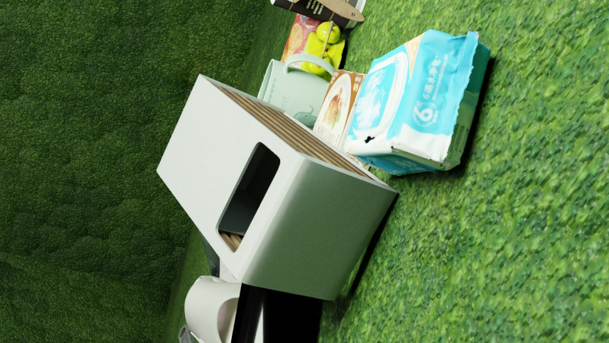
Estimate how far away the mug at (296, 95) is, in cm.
81.3
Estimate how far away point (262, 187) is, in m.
0.531
